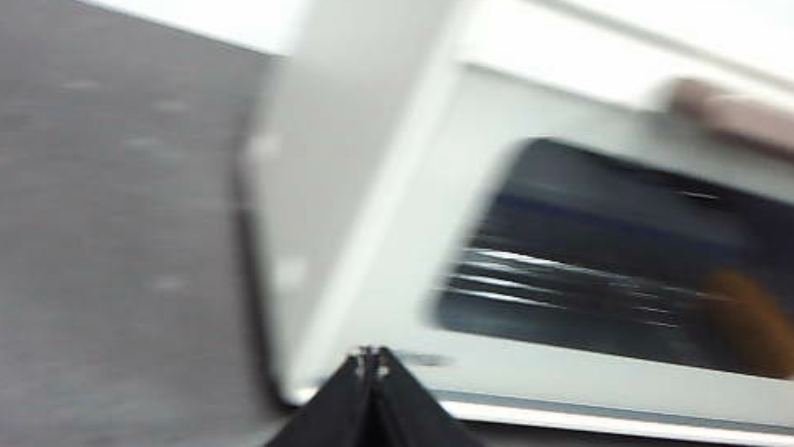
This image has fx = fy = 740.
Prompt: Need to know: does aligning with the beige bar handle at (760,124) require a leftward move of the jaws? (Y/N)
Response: N.

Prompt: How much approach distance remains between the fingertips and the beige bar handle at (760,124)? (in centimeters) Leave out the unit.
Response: 13.9

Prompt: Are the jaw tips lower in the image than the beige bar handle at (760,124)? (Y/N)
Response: Y.

